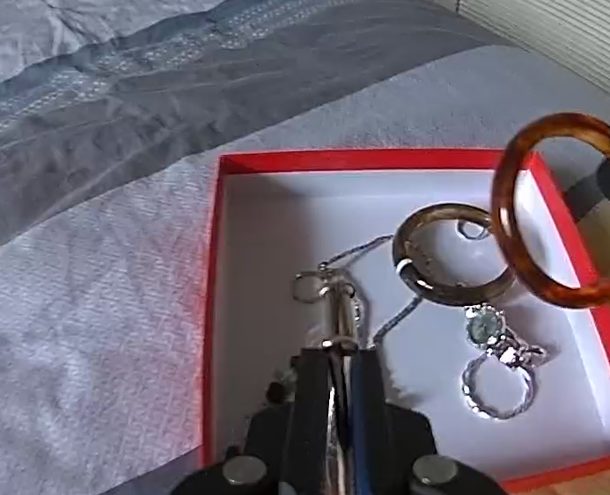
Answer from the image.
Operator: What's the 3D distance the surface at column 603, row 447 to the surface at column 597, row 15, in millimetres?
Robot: Best guess: 1054 mm.
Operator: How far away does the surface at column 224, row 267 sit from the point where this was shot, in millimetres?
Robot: Looks like 303 mm.
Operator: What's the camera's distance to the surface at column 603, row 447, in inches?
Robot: Around 9.3 in.
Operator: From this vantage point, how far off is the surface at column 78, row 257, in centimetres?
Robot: 31.1 cm from the camera.
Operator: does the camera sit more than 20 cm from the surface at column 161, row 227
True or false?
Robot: true
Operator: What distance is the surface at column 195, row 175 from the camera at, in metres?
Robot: That's 0.359 m.
